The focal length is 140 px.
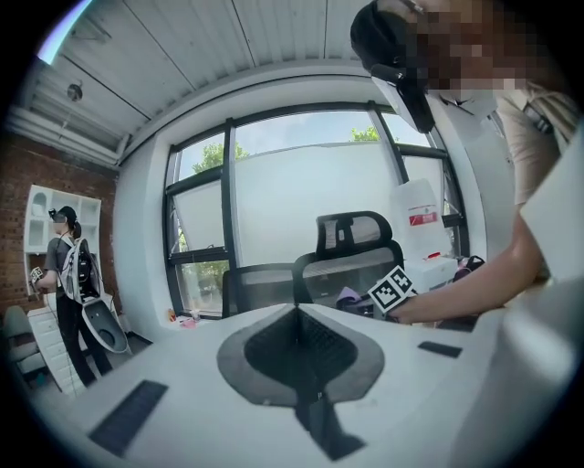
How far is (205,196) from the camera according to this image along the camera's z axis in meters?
1.396

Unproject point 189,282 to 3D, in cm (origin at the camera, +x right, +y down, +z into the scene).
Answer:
(-127.0, 58.9, 139.2)

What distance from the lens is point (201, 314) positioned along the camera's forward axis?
128.7 centimetres

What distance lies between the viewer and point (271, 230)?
50.61 inches

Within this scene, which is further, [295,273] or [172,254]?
[172,254]

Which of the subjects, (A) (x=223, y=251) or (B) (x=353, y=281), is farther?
(A) (x=223, y=251)

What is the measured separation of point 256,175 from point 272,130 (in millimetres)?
595

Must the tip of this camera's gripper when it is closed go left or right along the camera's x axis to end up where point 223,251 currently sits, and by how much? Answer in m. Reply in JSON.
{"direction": "left", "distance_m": 0.677}

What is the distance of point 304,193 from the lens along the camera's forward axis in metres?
1.266

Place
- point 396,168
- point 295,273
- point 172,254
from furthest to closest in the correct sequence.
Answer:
point 172,254 → point 396,168 → point 295,273

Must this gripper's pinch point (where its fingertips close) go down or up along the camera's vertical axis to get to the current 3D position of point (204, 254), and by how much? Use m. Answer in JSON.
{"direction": "down", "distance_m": 0.148}

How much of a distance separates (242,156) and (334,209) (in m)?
1.141

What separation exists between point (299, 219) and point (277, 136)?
974 mm

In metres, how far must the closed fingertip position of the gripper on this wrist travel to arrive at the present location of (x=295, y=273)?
0.408

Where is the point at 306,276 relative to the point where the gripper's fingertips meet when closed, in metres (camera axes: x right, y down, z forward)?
(0.040, 0.108, 0.406)

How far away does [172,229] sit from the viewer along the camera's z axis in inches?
54.75

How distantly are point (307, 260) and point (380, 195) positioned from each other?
1.165 m

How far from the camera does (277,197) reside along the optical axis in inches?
50.68

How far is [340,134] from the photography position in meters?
1.264

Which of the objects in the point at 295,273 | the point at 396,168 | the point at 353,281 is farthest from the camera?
the point at 396,168

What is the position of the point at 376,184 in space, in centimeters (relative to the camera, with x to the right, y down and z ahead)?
(82.3, -50.2, 120.7)

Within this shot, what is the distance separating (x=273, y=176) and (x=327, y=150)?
61.5 centimetres

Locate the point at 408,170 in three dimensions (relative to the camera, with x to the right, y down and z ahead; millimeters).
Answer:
(1279, -717, 1194)

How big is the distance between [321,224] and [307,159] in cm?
102.3

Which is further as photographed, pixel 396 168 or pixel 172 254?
pixel 172 254

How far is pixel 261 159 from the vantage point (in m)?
1.313

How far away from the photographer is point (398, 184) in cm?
115.0
